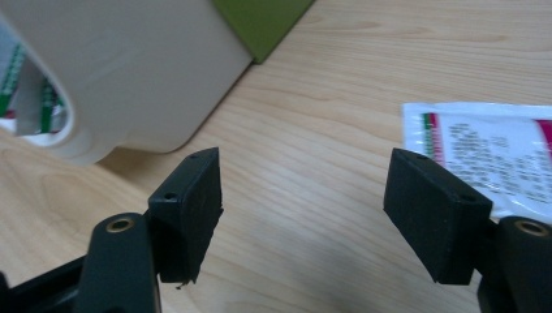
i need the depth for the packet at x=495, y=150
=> 13.2 cm from the camera.
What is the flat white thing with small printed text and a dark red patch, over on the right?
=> It is a small printed packet lying on the table.
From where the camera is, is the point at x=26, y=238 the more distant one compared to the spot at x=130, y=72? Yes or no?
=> Yes.
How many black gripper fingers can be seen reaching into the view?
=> Two
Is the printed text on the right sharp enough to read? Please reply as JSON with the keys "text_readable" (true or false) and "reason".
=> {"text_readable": false, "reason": "the print is small and blurry"}
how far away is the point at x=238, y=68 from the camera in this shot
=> Approximately 20.2 cm.
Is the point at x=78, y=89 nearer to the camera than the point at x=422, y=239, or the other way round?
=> The nearer one is the point at x=422, y=239.
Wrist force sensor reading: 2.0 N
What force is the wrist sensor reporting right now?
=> 2.0 N
